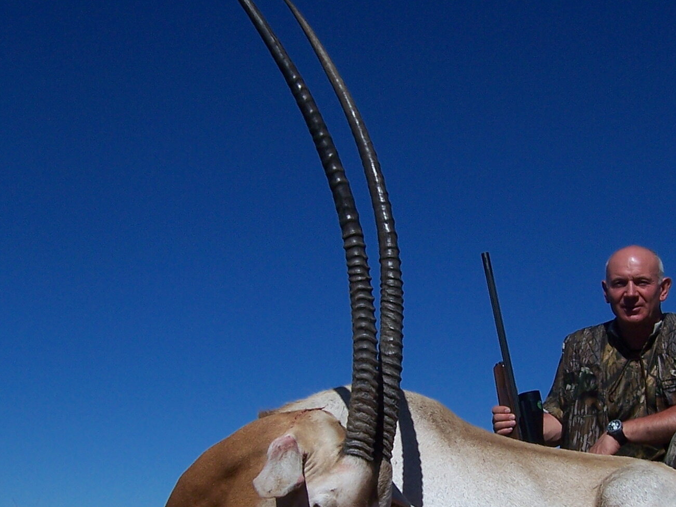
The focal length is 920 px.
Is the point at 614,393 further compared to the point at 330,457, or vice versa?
the point at 614,393

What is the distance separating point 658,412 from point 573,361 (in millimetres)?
904

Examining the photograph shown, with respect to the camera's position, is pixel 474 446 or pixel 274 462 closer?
pixel 274 462

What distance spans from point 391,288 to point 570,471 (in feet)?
4.86

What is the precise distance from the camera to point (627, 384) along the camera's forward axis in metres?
6.77

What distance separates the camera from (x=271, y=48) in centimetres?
492

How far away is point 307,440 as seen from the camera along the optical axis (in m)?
4.14

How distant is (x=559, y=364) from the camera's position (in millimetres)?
7310

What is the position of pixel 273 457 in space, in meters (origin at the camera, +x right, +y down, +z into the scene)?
(-0.27, 0.86, 3.86)

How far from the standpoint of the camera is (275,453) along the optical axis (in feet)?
12.7

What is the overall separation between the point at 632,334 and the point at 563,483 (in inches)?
99.3

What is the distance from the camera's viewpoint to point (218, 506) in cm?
438

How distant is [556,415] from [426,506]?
3000 millimetres

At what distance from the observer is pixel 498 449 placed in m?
4.84

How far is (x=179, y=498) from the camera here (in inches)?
180

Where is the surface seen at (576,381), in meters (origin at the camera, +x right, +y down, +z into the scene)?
(1.88, 1.01, 7.09)

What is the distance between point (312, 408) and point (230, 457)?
0.48 m

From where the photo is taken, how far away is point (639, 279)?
685 cm

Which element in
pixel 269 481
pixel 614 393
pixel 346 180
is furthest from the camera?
pixel 614 393

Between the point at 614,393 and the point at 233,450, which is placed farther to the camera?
the point at 614,393

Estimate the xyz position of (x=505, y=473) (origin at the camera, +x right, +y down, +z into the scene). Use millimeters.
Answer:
(869, 1147, 4674)

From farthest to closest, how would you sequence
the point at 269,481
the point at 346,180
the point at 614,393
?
the point at 614,393 → the point at 346,180 → the point at 269,481

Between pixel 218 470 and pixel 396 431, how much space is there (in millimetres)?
886
